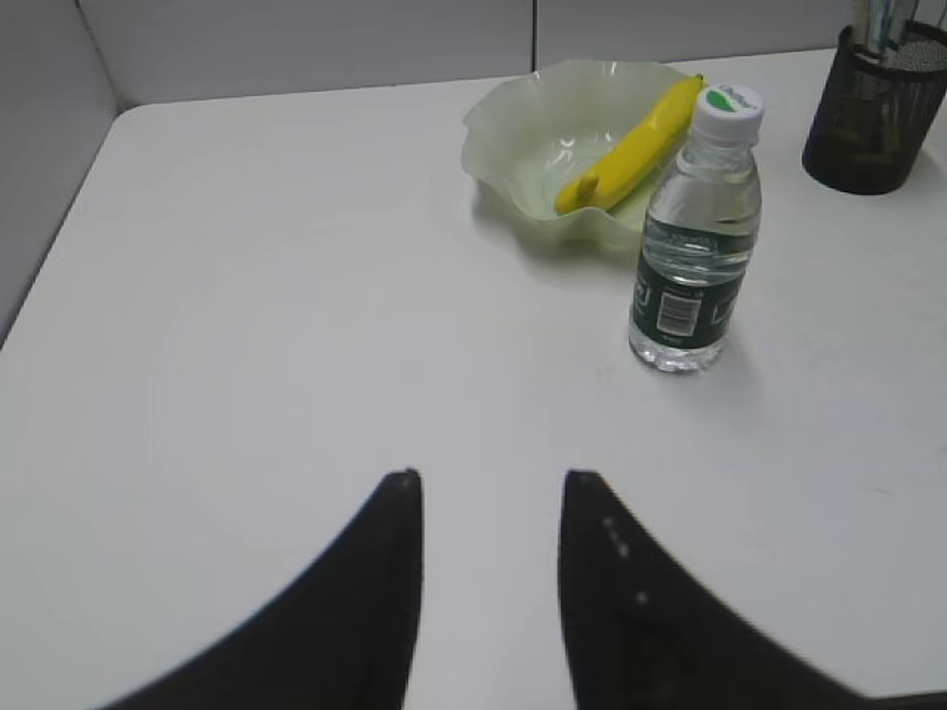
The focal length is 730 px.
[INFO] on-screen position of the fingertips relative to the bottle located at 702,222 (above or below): below
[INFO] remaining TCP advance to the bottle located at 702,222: 25.9cm
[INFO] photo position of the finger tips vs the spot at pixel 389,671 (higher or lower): higher
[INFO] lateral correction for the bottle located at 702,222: right
